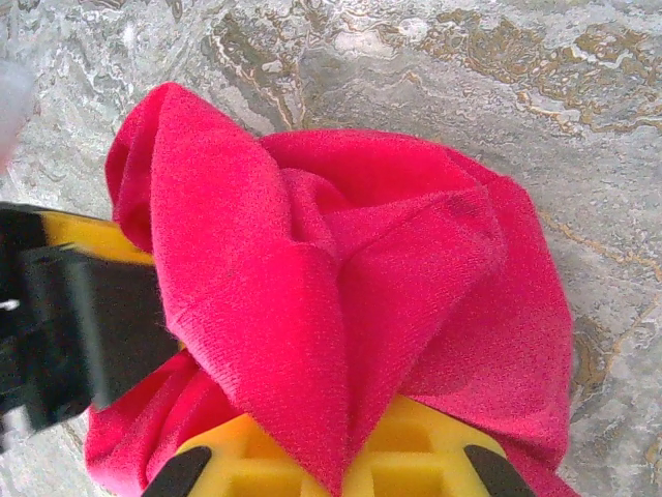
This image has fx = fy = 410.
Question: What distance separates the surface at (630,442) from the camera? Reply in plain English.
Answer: Relative to the camera, the surface at (630,442) sits at a depth of 0.167m.

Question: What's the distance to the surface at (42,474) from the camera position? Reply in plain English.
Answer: The range from the camera to the surface at (42,474) is 0.362m.

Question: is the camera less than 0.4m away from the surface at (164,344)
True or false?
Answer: true

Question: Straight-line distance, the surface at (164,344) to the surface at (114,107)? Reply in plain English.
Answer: The surface at (114,107) lies at a distance from the surface at (164,344) of about 0.263m.

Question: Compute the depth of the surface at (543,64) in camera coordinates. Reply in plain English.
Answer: Along the camera's viewing axis, the surface at (543,64) is 0.188m out.

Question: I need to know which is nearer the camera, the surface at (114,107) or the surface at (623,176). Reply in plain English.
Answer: Between the surface at (114,107) and the surface at (623,176), the one that comes first in depth is the surface at (623,176).

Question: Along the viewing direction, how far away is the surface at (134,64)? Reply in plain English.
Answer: The z-distance from the camera to the surface at (134,64) is 0.326m.

